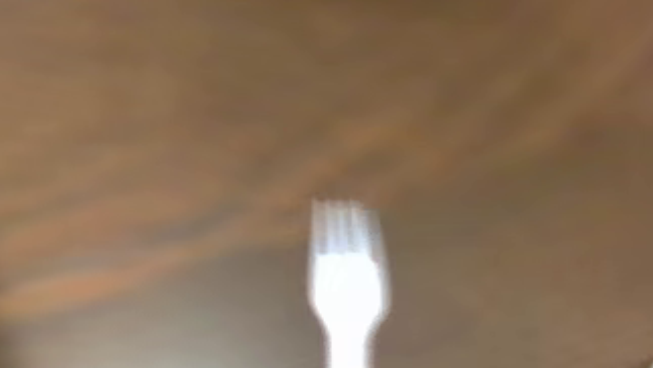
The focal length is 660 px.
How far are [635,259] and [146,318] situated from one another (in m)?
0.212

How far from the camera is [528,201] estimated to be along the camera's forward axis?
298 mm

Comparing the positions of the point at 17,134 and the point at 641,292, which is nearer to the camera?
the point at 17,134

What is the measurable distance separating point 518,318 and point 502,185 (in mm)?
58

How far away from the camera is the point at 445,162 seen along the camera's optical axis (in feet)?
0.968

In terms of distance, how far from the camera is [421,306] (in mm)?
294

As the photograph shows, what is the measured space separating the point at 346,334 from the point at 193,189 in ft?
0.305

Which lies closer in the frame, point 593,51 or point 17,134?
point 17,134

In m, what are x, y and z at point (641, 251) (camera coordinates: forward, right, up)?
(0.303, 0.131, -0.030)

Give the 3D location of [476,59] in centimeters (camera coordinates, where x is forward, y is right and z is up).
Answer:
(29.7, 6.1, 5.2)

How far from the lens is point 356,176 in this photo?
0.291m

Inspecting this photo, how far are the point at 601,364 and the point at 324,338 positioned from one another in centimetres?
11.9

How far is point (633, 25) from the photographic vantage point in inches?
11.94

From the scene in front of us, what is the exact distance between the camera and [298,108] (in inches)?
11.39

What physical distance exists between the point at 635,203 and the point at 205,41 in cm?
19.6

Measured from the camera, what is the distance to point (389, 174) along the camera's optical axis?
0.293m

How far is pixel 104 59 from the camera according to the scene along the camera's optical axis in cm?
28.1

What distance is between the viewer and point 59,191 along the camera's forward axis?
0.913 ft

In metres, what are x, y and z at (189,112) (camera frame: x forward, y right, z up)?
(0.285, -0.061, 0.031)

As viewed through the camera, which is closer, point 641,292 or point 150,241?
point 150,241

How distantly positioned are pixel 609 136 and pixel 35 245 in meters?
0.253
